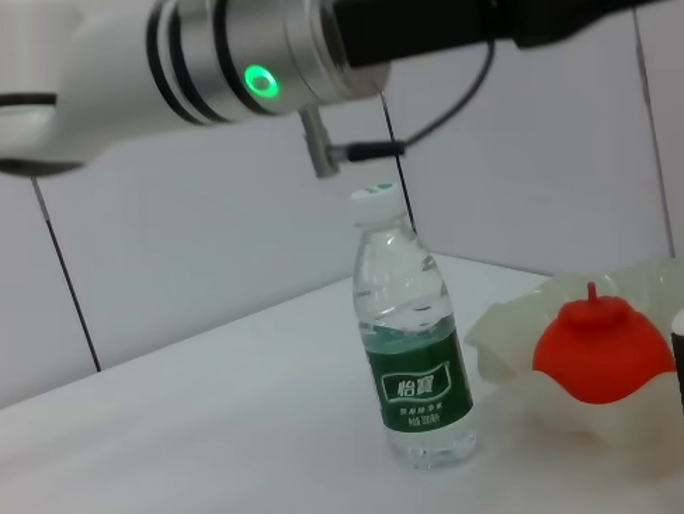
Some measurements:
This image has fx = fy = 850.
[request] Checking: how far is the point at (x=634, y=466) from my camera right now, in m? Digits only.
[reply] 0.486
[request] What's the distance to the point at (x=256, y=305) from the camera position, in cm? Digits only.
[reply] 99.6
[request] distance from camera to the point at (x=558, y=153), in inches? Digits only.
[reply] 31.1
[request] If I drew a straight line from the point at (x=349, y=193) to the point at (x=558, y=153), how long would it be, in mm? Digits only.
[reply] 312
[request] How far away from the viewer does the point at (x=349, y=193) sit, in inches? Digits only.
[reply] 40.7
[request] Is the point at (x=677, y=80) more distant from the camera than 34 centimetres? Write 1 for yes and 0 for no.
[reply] 1
